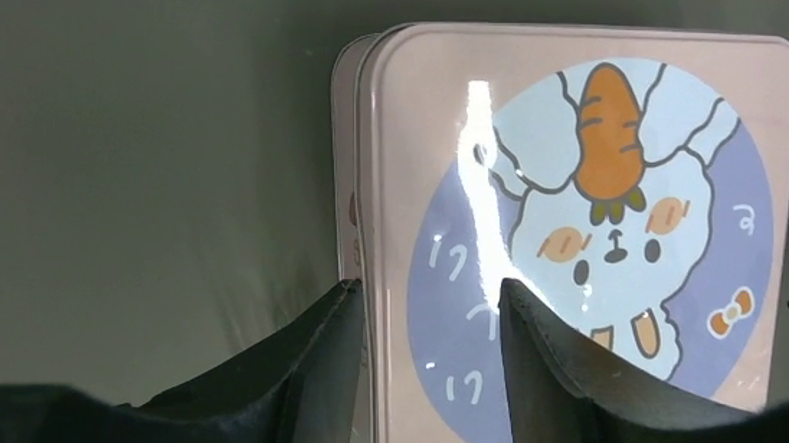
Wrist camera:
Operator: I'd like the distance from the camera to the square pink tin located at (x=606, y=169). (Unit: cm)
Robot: About 20.2 cm.
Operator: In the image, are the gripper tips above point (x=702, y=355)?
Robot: Yes.
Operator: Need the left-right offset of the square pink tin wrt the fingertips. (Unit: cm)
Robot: It comes to 6.3 cm to the right.
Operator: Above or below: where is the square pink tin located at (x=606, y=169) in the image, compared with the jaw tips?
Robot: In the image, the square pink tin located at (x=606, y=169) is above the jaw tips.
